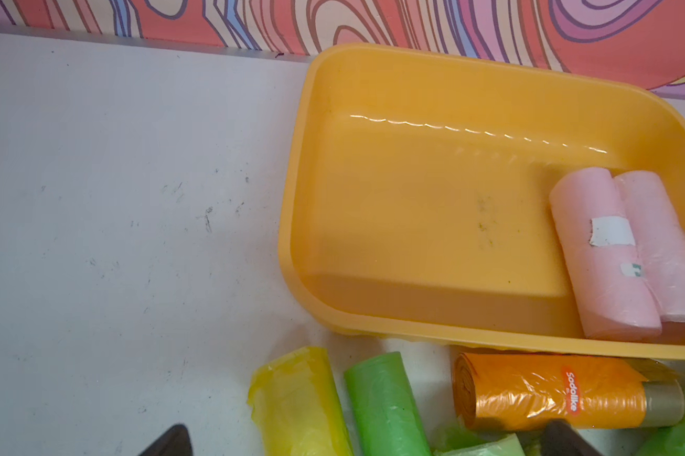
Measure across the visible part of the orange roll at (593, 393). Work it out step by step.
Real span ≈ 15.1 cm
Opposite edges: (453, 391), (683, 395)
Span in the image = √((683 - 453)² + (395 - 391)²) = 230 px
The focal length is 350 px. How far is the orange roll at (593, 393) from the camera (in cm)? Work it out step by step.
Distance = focal length × real span / span in the image = 350 × 15.1 / 230 = 23.0 cm
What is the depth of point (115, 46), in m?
0.377
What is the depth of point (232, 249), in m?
0.288
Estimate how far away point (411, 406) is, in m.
0.216
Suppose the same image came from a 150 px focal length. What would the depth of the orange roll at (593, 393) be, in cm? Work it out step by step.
Distance = focal length × real span / span in the image = 150 × 15.1 / 230 = 9.8 cm
